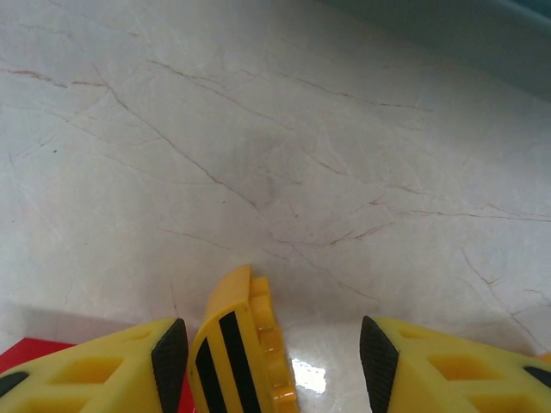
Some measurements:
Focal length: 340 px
horizontal and vertical end effector correction for the red brick near x=26, y=351 = 7.7 cm to the left, 1.3 cm down
end effector to the red brick near x=26, y=351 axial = 0.6 cm
